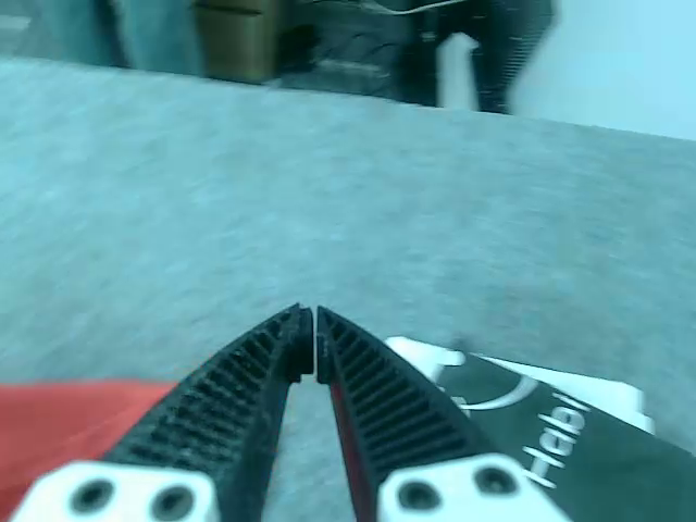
The spot at pixel (463, 369) sits 12 inches from the camera.
The camera sees the spot at pixel (245, 94) at a depth of 16 inches.
The 3D distance between the spot at pixel (27, 221) and the spot at pixel (88, 291) comes to 3 inches.
